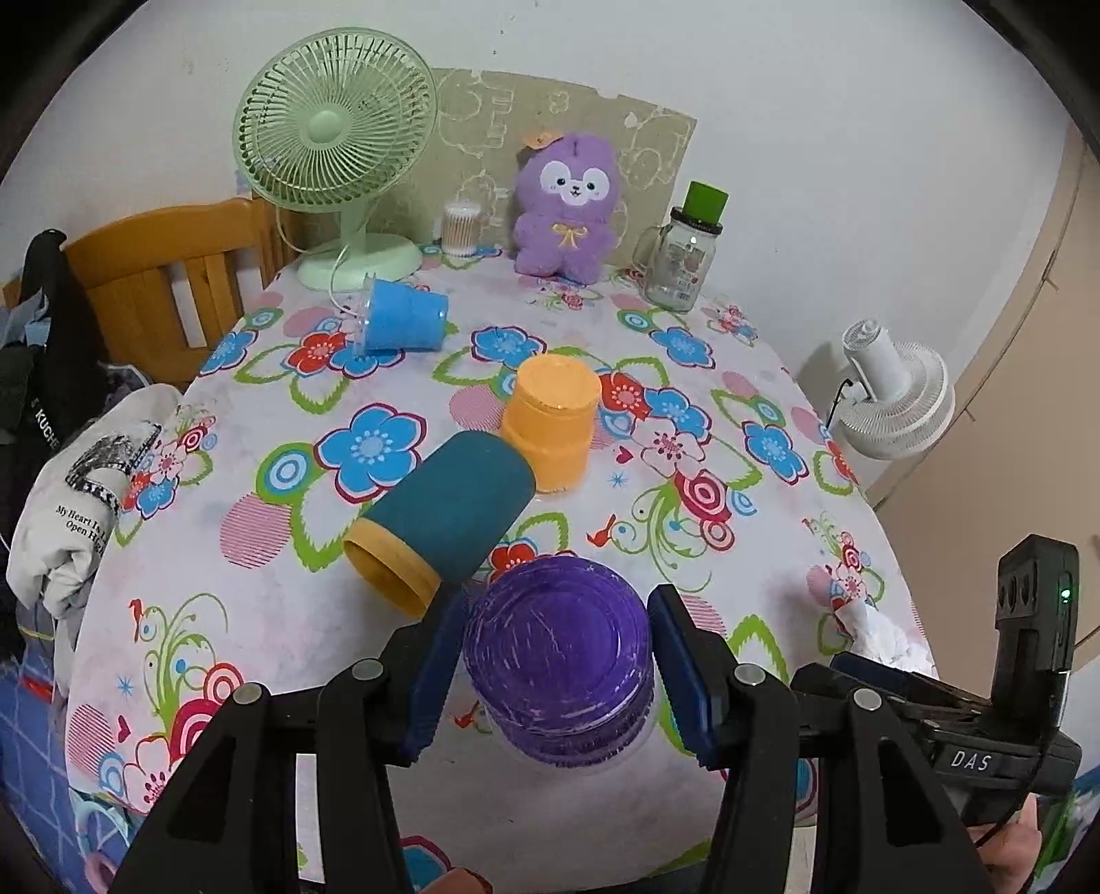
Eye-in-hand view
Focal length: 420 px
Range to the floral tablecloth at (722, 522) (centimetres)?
31.1cm.
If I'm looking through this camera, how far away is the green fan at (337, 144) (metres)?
0.267m.
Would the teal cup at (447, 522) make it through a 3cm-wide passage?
No.
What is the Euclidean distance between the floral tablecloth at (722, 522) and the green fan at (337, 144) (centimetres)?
49.0cm.
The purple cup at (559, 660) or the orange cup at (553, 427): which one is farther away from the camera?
The orange cup.
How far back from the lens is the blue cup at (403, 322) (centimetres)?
33.2cm.
